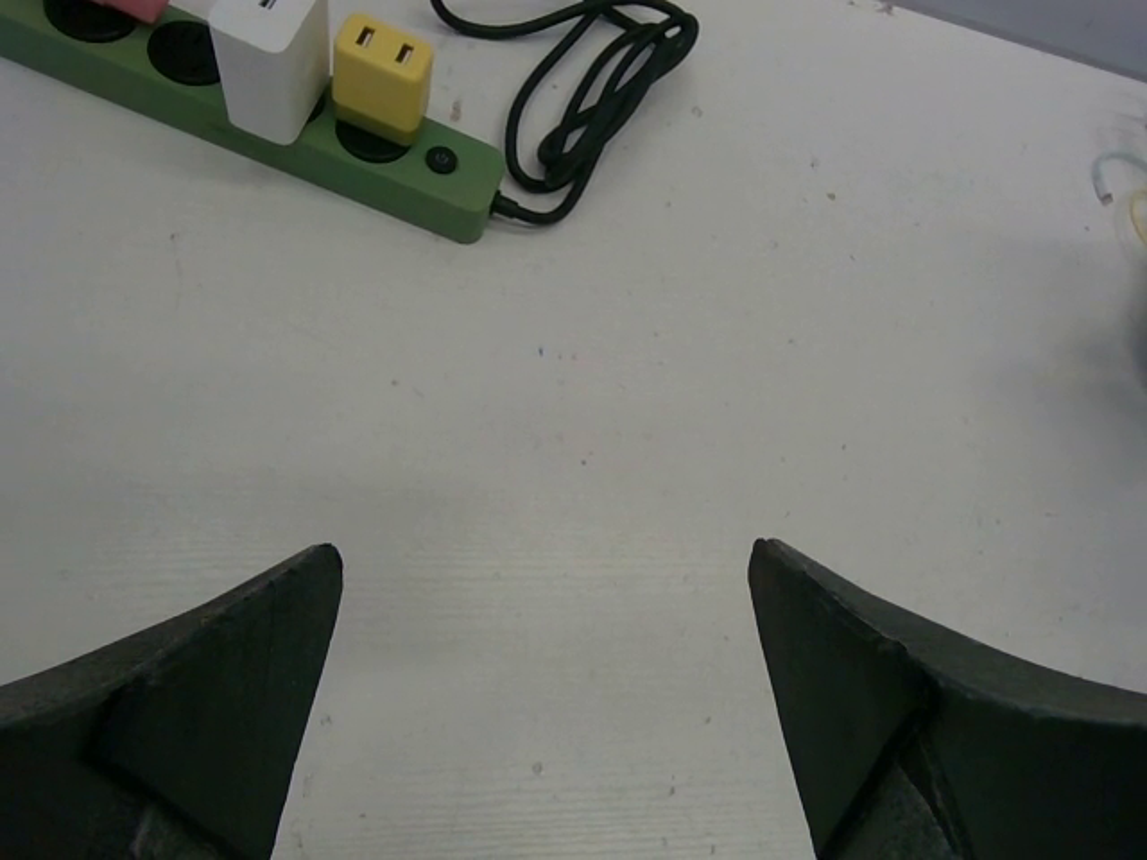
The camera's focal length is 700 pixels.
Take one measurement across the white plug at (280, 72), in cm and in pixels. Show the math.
Real size ≈ 5.0 cm
Opposite edges: (221, 72), (328, 72)
Size in the image = 328 - 221 = 107 px
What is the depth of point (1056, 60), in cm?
61.8
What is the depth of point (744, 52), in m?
0.493
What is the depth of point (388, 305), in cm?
35.2
